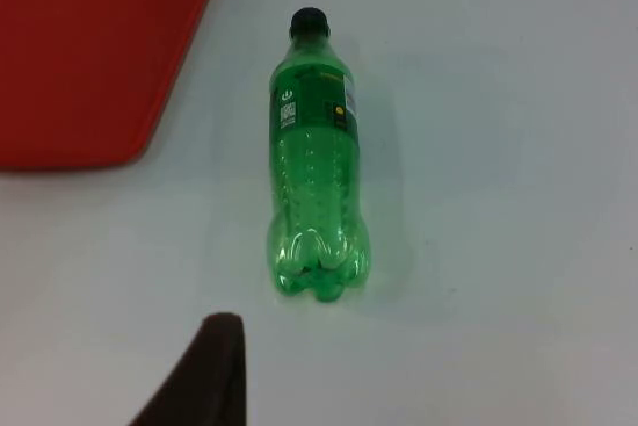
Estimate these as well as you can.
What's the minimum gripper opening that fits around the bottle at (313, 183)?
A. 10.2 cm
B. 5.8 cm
B. 5.8 cm
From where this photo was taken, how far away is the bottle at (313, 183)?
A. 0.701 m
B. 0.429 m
B. 0.429 m
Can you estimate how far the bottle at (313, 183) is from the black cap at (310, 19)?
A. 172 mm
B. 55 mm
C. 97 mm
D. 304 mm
A. 172 mm
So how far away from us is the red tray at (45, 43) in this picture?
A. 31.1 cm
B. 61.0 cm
B. 61.0 cm
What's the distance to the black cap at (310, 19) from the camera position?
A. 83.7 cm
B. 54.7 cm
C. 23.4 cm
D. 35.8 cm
B. 54.7 cm
